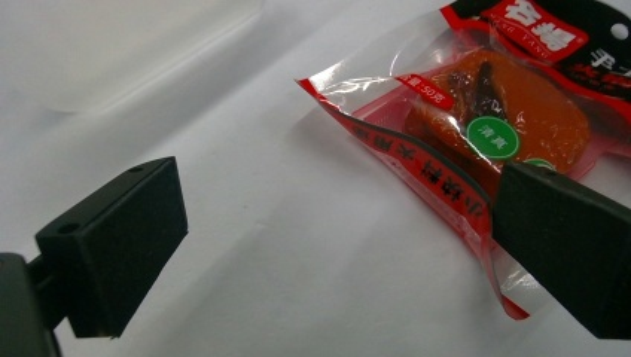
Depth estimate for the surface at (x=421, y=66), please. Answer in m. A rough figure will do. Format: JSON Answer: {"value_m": 0.15}
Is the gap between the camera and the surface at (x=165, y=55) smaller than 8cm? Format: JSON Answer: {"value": false}
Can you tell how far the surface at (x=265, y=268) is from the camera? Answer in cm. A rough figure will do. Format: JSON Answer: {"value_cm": 12}
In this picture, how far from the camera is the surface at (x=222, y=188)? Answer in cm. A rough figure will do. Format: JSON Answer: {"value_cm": 14}
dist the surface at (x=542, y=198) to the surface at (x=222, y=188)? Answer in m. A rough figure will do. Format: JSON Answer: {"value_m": 0.11}
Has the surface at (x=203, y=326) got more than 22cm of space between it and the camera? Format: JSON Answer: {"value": false}
